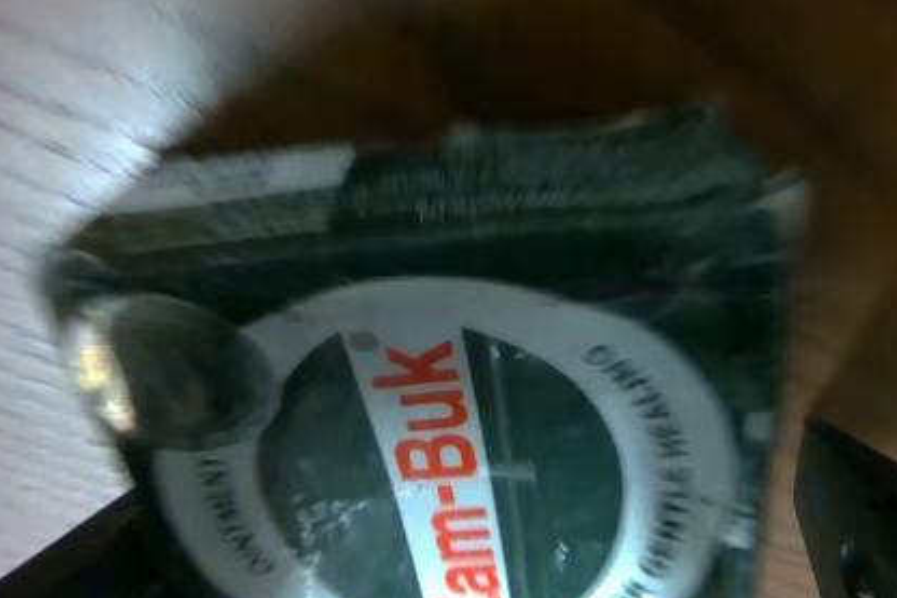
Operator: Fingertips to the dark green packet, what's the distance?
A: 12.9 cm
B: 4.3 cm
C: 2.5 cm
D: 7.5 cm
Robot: B: 4.3 cm
